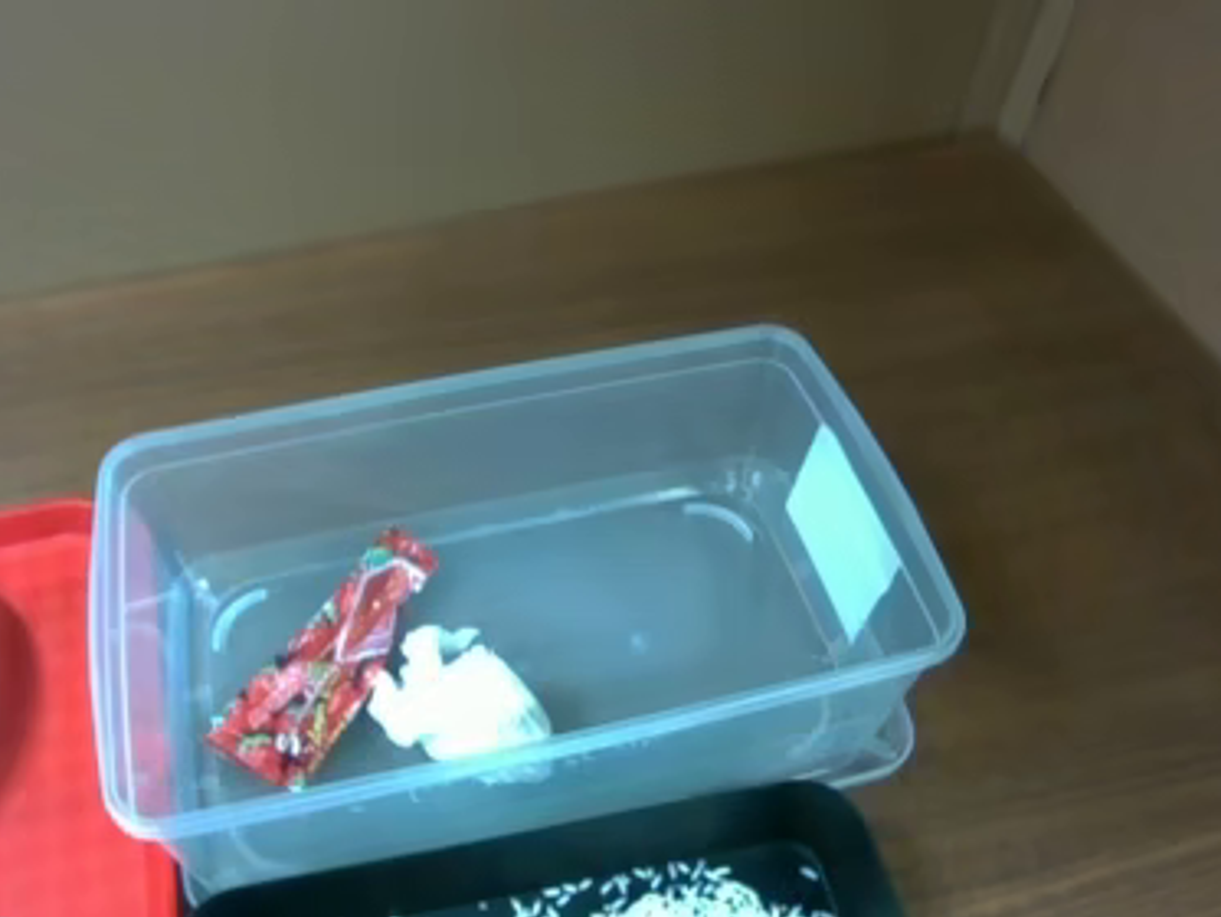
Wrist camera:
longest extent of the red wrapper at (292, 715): 0.13 metres.
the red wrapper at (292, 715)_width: 0.04 metres.
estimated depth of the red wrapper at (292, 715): 0.46 metres.
